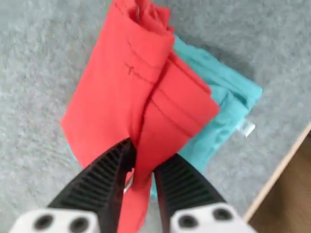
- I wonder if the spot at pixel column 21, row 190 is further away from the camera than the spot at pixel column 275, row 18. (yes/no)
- yes
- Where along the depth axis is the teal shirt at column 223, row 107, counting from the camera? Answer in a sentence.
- Its depth is about 22.7 cm.
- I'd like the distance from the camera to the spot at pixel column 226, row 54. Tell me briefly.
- Around 23.5 cm.
